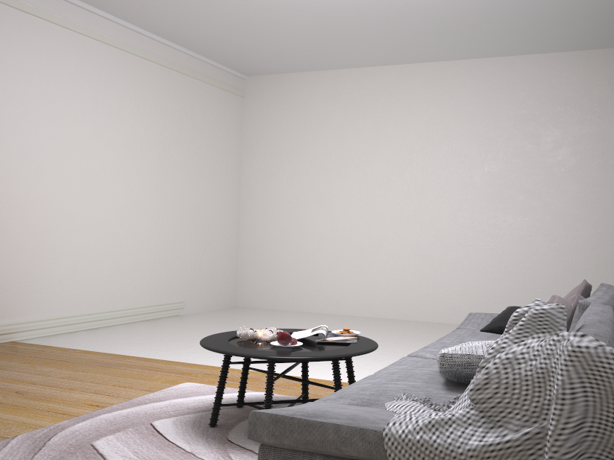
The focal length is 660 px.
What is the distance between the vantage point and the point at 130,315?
7.27m

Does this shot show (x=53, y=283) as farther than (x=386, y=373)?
Yes

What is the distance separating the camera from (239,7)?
6460mm

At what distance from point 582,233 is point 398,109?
2696 mm

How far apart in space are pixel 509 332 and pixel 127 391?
296 cm

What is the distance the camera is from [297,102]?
892 cm

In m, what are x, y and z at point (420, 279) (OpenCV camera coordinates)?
(1.40, 0.62, 8.12)

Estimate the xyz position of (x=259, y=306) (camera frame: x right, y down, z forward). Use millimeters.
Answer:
(-650, 1052, 9111)

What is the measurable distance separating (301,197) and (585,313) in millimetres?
6352

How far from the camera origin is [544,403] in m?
1.61

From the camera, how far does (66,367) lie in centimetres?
487

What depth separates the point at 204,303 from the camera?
857cm

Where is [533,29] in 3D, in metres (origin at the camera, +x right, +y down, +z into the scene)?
(2.33, -2.07, 6.69)

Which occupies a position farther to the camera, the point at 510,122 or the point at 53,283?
the point at 510,122

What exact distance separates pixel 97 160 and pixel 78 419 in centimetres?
381

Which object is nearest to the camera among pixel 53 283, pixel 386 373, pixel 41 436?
pixel 386 373

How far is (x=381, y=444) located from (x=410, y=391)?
64 centimetres

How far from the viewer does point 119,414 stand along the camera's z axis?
11.9 ft

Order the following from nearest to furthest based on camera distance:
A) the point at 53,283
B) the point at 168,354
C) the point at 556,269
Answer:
the point at 168,354 < the point at 53,283 < the point at 556,269

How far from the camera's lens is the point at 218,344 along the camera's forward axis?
11.1 feet

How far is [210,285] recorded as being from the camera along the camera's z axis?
868 cm

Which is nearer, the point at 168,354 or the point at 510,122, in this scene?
the point at 168,354

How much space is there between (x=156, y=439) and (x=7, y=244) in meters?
3.38
